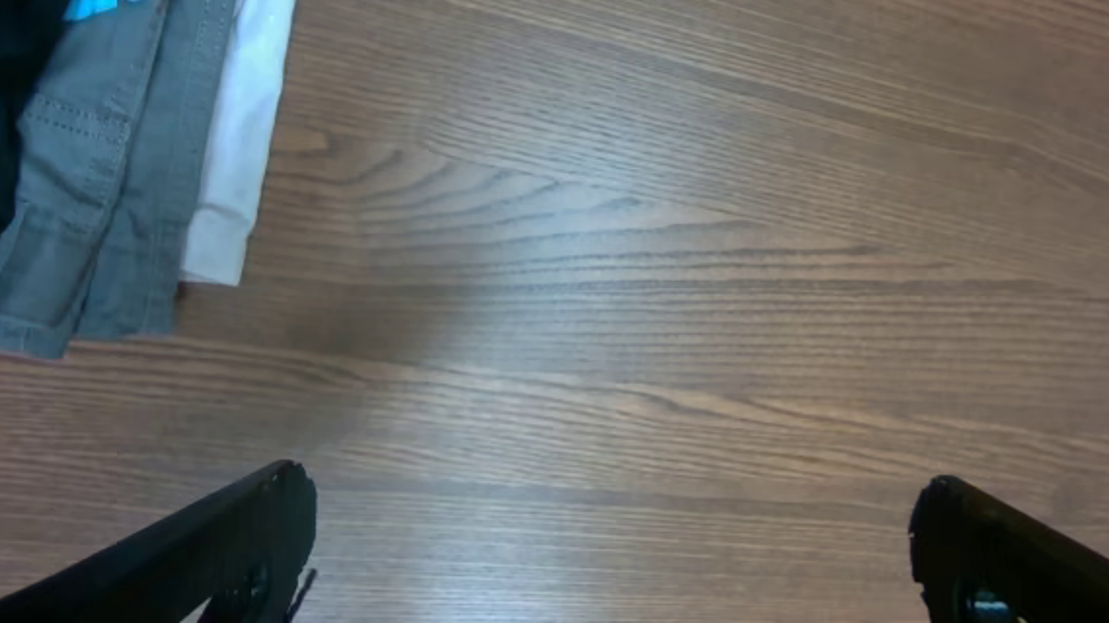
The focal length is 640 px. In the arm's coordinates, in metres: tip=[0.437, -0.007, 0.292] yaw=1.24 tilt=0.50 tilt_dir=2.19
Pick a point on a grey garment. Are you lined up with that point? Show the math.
Grey garment: at (129, 308)
Going straight down, the gripper lands at: (463, 301)
Error right in the image ≈ -0.156 m
Error up in the image ≈ 0.004 m
Image right, in the arm's axes = (cos(yaw), sin(yaw)) = (cos(1.24), sin(1.24)) = (0.325, 0.946)
Image up, in the arm's axes = (-sin(yaw), cos(yaw)) = (-0.946, 0.325)
Move = error right × image right + error up × image up = -0.156 × (0.325, 0.946) + 0.004 × (-0.946, 0.325) = (-0.054, -0.146) m
Target = tip + move = (0.437, -0.007) + (-0.054, -0.146) = (0.383, -0.153) m
Length of the move = √((-0.054)² + (-0.146)²) = 0.156 m
Lined up (within 0.02 m)? 0.156 ≥ 0.02, so no
